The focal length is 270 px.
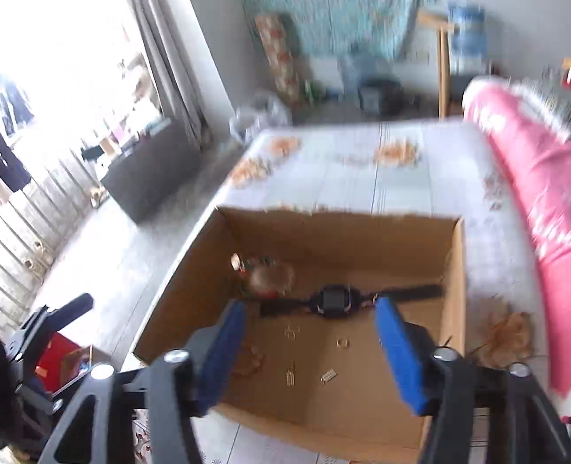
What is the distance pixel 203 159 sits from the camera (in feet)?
5.87

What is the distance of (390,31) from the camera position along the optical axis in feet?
4.52

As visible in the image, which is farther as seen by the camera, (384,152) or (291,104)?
(291,104)

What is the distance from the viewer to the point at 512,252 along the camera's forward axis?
26.9 cm

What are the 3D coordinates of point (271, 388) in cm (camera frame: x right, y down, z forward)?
(-2.0, 18.5, 28.3)

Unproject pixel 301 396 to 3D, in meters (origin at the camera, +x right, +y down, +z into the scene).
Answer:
(0.015, 0.186, 0.266)

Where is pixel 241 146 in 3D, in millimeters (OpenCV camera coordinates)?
(-299, -568, 1728)

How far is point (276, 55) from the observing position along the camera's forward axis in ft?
5.36

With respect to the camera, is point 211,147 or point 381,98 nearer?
point 381,98

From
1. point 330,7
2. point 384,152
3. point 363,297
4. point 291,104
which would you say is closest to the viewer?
point 363,297

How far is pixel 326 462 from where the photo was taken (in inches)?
8.12

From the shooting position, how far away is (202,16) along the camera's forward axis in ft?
4.04

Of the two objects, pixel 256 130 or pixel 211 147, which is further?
pixel 211 147

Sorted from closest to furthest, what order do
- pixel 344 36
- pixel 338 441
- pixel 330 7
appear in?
pixel 338 441 → pixel 330 7 → pixel 344 36

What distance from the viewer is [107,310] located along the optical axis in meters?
1.14

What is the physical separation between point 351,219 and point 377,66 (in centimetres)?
184.2

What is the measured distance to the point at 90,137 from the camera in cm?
193.3

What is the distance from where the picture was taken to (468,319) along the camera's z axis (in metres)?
0.25

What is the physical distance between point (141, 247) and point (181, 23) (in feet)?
4.60

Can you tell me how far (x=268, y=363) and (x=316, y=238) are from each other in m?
0.17

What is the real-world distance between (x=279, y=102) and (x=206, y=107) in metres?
0.54

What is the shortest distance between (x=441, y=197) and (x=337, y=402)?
349 mm

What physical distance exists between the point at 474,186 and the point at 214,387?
472mm
